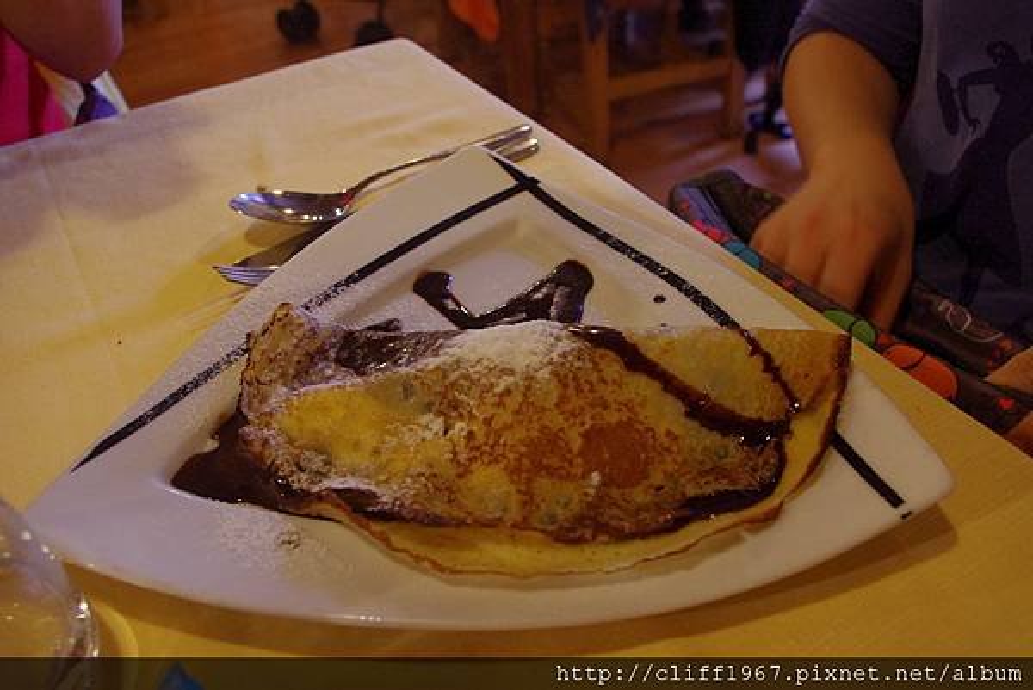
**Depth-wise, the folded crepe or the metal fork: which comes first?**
The folded crepe.

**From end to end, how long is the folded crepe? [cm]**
20.4 cm.

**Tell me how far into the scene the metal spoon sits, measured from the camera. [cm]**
55.7 cm.

